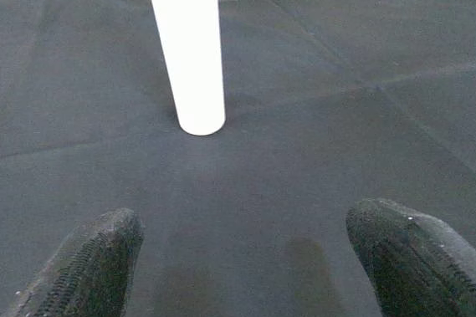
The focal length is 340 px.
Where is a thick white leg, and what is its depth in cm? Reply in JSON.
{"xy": [186, 4], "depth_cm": 18.2}
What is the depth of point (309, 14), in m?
0.383
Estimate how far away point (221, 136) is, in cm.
24.3
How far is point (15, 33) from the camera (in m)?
0.386
